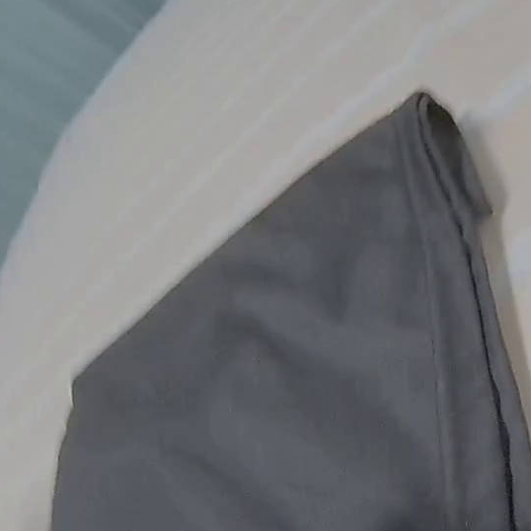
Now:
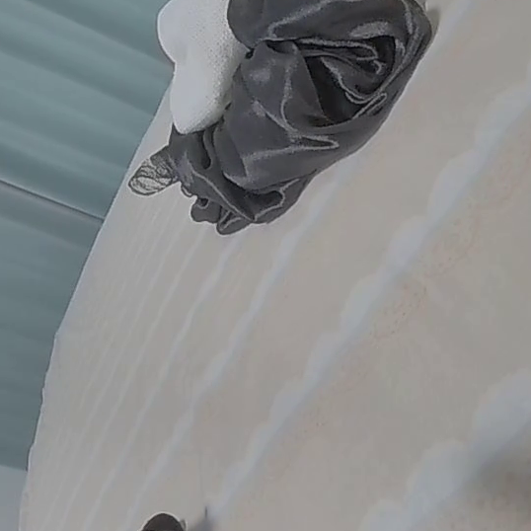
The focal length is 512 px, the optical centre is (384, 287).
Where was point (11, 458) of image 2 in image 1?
out of view
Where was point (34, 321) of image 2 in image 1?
[41, 122]
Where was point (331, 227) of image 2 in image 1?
out of view
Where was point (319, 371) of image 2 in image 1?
out of view
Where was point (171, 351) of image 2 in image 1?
[350, 33]
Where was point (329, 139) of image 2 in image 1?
out of view
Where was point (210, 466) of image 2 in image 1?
[468, 82]
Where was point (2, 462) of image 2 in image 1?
out of view
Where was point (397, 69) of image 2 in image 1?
out of view
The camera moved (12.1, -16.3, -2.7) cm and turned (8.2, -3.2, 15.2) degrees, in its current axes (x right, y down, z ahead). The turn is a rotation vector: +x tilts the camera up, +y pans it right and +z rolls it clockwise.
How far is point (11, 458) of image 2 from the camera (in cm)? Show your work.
Match in image 1: out of view, so can't triangulate
Depth: about 219.5 cm
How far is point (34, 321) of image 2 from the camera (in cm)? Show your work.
Match in image 1: (41, 122)
Lens distortion: too large to triangulate
Depth: about 179.9 cm
